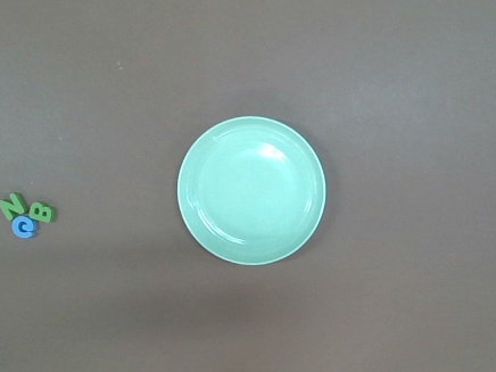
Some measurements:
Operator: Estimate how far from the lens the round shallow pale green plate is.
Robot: 60.7 cm
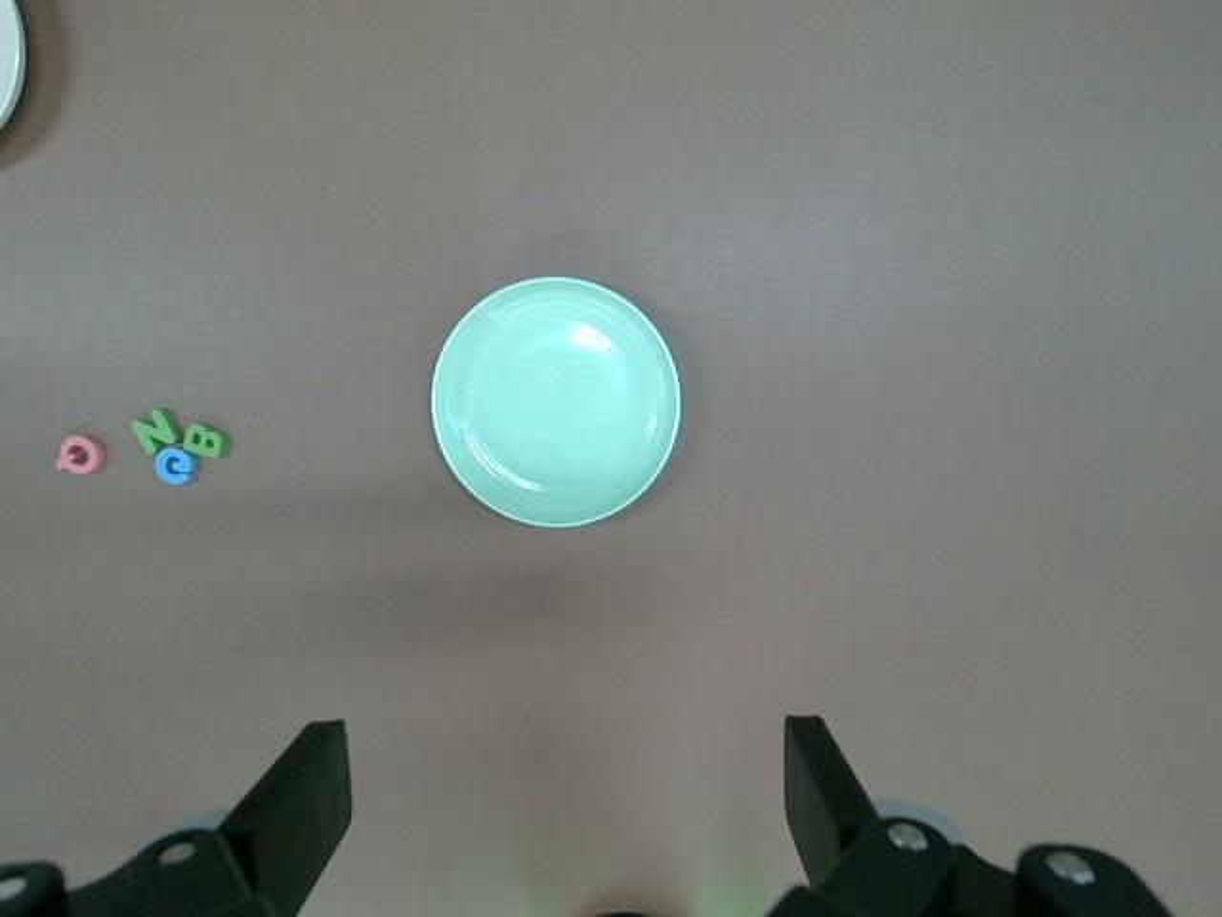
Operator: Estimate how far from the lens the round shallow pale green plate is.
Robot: 60.7 cm
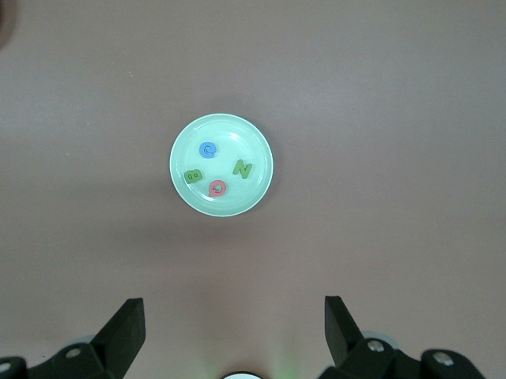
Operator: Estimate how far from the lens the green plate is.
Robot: 60.8 cm
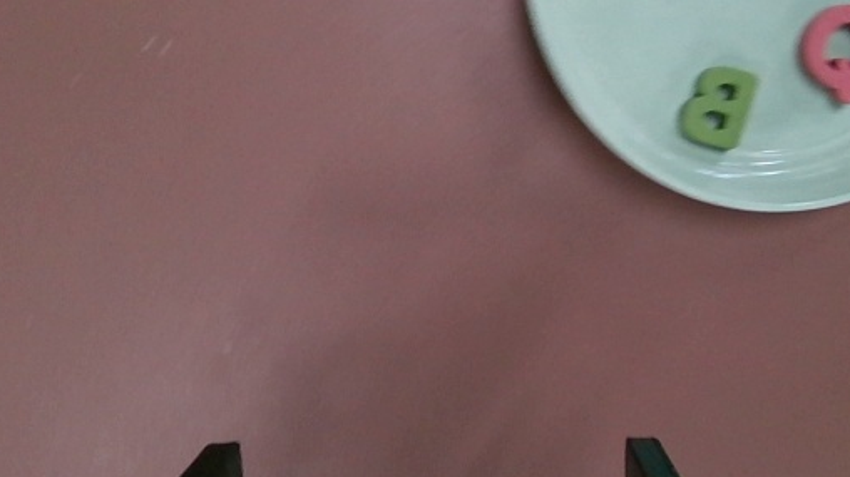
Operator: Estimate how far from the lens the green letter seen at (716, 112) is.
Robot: 26.1 cm
